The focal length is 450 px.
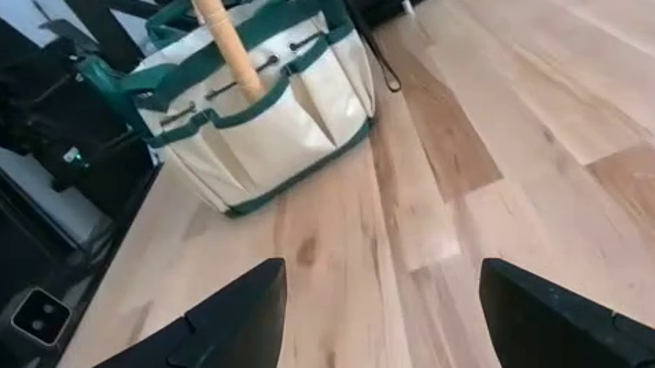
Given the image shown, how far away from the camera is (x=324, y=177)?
405 millimetres

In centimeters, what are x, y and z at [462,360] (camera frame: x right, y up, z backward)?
(6.7, -8.8, -21.6)

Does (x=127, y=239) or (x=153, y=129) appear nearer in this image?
(x=153, y=129)

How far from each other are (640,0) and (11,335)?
0.604 meters

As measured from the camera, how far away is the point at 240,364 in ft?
0.239

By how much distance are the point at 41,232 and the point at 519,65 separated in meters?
2.841

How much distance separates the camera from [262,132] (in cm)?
36.6

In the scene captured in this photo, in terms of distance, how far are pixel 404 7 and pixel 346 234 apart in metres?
0.436

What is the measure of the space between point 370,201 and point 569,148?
0.474ft

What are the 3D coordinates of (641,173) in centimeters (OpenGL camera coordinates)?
(17.9, 0.6, -24.4)

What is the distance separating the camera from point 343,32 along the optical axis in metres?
0.369

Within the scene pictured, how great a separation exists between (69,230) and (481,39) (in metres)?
2.926

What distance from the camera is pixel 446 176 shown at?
0.325 meters

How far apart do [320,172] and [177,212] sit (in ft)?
0.617

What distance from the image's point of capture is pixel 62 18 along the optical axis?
9.514 ft

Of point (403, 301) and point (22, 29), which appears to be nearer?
point (403, 301)

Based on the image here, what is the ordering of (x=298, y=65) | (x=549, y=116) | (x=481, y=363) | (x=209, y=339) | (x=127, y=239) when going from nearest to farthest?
(x=209, y=339) → (x=481, y=363) → (x=549, y=116) → (x=298, y=65) → (x=127, y=239)

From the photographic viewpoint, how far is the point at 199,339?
6.6cm

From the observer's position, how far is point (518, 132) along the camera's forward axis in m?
0.323

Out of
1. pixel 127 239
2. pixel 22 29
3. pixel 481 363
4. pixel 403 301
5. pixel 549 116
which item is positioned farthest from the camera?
pixel 22 29

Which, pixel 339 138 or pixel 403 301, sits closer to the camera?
pixel 403 301

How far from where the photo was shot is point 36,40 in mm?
2846

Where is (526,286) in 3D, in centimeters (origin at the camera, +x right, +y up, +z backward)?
(3.9, -2.0, -8.4)
